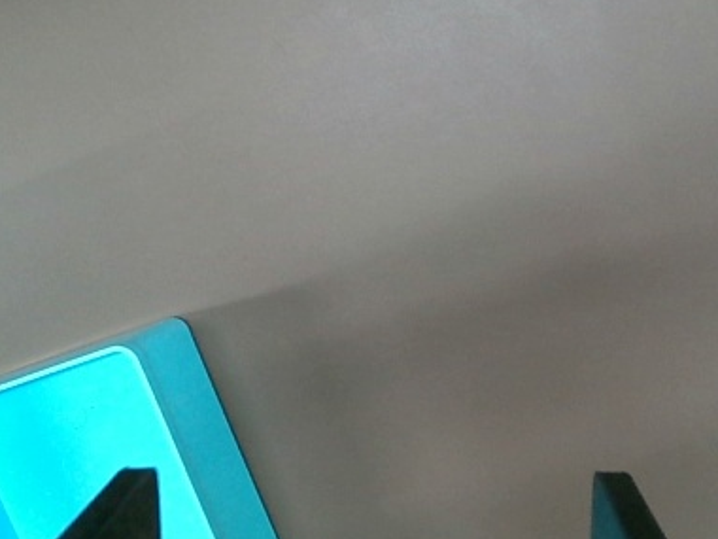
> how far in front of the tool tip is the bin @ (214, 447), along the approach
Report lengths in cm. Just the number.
38.4
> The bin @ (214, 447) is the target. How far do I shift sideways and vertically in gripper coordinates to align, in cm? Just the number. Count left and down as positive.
(15.3, 15.7)
